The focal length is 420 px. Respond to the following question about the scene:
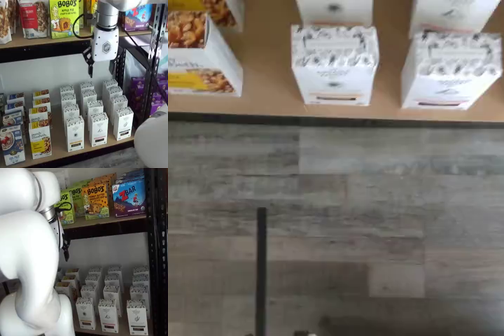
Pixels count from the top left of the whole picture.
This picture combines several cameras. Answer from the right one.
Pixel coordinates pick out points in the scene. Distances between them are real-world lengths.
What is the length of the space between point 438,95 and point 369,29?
166mm

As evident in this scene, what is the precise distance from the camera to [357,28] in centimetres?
60.6

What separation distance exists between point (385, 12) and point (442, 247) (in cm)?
46.5

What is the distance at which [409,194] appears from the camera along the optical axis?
0.825 metres

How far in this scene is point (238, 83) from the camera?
77.0cm

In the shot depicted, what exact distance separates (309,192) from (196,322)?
0.324 m

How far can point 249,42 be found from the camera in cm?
80.8

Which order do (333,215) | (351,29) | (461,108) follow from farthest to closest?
1. (333,215)
2. (461,108)
3. (351,29)

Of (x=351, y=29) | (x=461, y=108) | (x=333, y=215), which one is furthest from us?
(x=333, y=215)

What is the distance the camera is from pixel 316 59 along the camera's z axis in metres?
0.607

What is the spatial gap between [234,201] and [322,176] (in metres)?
0.180

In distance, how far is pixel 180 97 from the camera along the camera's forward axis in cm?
79.5

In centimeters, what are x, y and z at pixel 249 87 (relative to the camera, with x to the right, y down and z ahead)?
(-16.2, -14.9, 79.4)

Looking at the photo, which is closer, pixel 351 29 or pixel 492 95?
pixel 351 29

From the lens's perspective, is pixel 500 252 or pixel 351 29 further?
pixel 500 252

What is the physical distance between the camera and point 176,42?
1.965 feet

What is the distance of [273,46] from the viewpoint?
0.806 metres

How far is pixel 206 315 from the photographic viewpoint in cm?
80.5

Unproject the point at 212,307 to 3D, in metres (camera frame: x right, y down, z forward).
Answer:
(-0.235, 0.265, 0.807)

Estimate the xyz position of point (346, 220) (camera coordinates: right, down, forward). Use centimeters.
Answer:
(2.1, 10.2, 82.3)

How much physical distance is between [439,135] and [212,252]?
50.2 cm

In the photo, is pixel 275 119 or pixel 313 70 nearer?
pixel 313 70

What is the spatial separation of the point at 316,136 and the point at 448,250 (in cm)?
34.1
